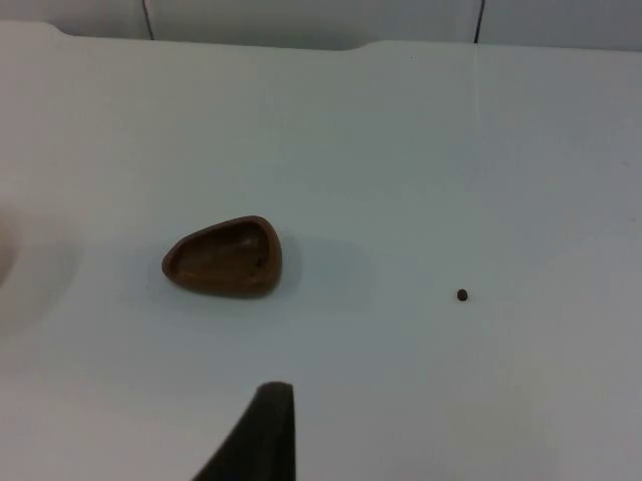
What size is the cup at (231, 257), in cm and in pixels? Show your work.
Physical size ~ 9.3 cm
Edges: (165, 257), (281, 257)
Apparent size = 281 - 165 = 116 px
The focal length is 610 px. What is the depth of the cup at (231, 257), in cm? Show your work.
Distance = focal length * physical size / apparent size = 610 * 9.3 / 116 = 48.9 cm
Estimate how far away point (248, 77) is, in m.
0.685
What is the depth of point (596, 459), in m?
0.393
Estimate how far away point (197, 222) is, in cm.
53.7
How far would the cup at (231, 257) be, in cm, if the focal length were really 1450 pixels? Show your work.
Distance = focal length * physical size / apparent size = 1450 * 9.3 / 116 = 116.3 cm
